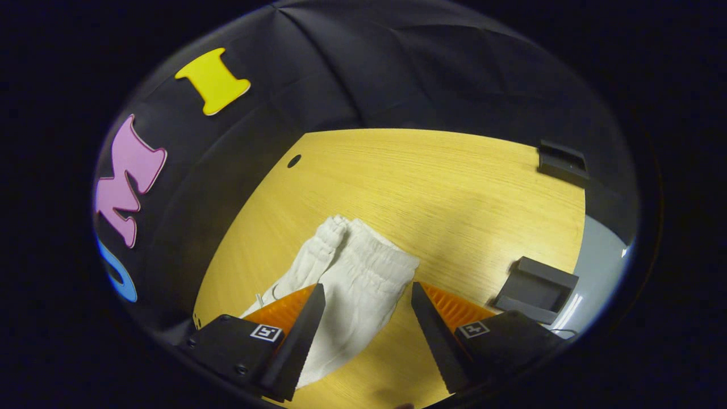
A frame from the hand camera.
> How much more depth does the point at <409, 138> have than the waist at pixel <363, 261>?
Around 10.4 centimetres deeper.
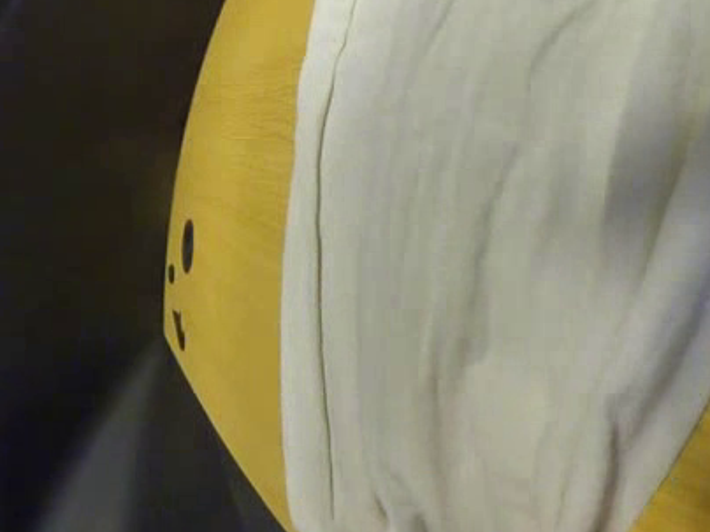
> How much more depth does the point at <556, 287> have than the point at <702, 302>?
Around 4.1 centimetres deeper.
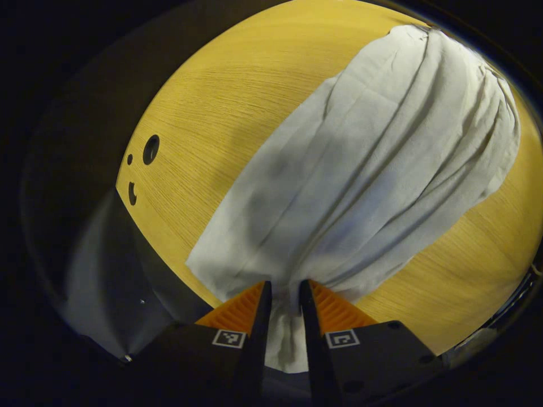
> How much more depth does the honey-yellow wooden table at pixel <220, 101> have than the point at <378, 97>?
Around 8.4 centimetres deeper.
